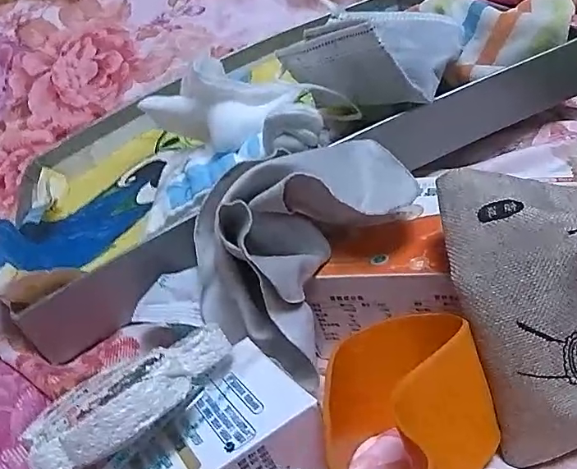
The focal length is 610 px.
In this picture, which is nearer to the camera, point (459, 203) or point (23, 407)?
point (459, 203)

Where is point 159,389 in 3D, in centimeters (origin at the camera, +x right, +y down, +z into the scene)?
(-3.8, 4.3, 17.2)

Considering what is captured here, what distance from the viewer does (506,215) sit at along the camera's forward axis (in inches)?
7.28

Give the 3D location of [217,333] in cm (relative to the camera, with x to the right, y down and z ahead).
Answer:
(-2.4, 3.2, 20.2)

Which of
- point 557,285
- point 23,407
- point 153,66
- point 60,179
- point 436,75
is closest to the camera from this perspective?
point 557,285

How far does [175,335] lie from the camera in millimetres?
280

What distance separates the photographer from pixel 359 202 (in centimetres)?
24.0

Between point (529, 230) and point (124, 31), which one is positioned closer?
point (529, 230)

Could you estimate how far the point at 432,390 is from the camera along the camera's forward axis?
0.165 metres

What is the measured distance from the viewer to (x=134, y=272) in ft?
0.918

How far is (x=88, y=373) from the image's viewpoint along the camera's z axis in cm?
26.7

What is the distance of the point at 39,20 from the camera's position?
641mm

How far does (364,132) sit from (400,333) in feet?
0.407

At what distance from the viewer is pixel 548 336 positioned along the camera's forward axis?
0.171m

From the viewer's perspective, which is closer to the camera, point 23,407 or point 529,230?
point 529,230

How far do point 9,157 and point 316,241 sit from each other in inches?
15.94

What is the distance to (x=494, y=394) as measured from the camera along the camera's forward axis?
178mm

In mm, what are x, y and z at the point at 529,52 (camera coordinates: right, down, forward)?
(134, -110, 327)

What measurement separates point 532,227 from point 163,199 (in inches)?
7.70

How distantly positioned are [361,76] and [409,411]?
186 millimetres

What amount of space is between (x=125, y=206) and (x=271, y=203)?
0.685 feet

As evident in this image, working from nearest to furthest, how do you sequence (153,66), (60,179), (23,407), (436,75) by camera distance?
(23,407), (436,75), (60,179), (153,66)

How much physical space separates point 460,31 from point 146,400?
26.0 cm
